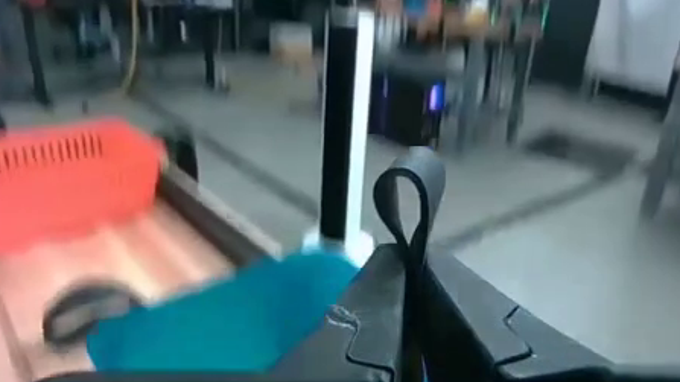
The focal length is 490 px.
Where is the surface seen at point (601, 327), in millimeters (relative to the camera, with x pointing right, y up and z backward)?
(893, -467, -1637)

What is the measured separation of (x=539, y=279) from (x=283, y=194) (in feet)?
4.121

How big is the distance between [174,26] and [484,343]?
4553mm

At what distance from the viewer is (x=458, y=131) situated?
3.164m

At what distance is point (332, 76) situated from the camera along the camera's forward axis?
5.602 ft

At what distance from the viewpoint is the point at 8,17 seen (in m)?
3.464

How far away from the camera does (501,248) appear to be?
210.6cm

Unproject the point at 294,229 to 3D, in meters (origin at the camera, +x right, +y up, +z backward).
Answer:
(-0.193, -0.163, -2.161)

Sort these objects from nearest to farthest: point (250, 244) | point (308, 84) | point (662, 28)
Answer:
point (250, 244) → point (662, 28) → point (308, 84)

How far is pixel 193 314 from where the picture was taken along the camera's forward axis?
0.235 metres

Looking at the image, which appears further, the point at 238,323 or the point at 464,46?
the point at 464,46

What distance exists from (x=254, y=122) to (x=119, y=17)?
135.1 cm

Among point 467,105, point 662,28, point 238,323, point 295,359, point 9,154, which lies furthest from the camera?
point 662,28

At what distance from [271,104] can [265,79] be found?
744 millimetres

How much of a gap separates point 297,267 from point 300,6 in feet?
16.263

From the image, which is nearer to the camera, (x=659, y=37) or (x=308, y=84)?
(x=659, y=37)

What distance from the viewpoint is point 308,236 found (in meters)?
2.092

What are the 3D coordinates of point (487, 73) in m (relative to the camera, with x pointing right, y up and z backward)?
(0.988, 0.783, -3.246)

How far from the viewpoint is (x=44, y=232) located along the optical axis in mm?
393

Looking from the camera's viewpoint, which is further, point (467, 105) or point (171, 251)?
point (467, 105)

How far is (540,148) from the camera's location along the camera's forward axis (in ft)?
10.974

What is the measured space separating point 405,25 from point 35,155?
342.6 centimetres

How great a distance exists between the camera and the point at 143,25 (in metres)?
4.052
